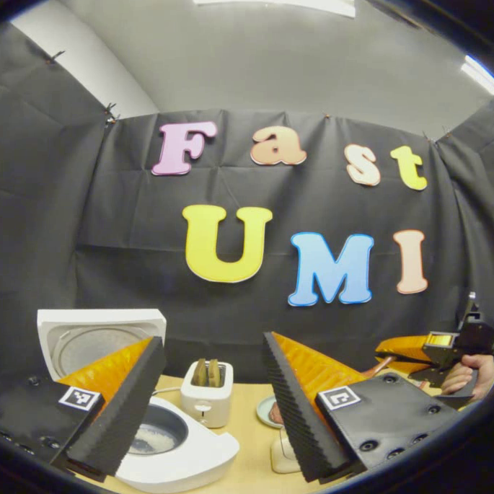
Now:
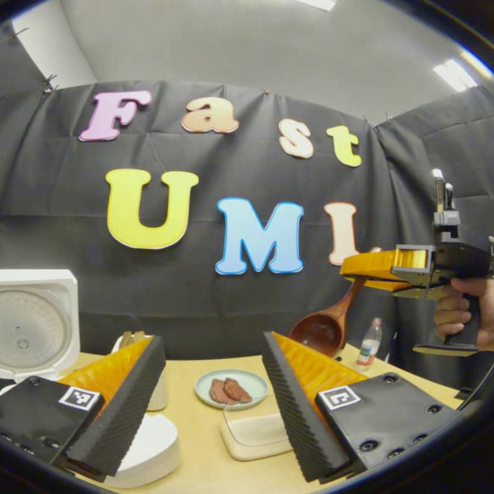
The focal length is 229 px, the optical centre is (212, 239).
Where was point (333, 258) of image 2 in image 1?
[401, 287]
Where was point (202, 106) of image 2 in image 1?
[268, 136]
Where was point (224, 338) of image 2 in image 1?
hidden
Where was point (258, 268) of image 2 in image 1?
[329, 299]
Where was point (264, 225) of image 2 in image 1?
[335, 258]
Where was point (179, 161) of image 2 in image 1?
[252, 196]
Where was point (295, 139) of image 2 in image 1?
[361, 166]
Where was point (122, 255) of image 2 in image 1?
[200, 287]
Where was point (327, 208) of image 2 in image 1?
[396, 236]
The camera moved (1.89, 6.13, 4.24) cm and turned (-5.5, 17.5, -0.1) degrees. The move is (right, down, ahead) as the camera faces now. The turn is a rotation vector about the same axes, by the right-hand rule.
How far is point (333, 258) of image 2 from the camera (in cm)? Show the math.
Match in image 1: (401, 287)
Lens distortion: too large to triangulate
Depth: about 91.7 cm
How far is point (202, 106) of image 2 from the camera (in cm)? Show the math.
Match in image 1: (268, 136)
Lens distortion: too large to triangulate
Depth: about 91.1 cm
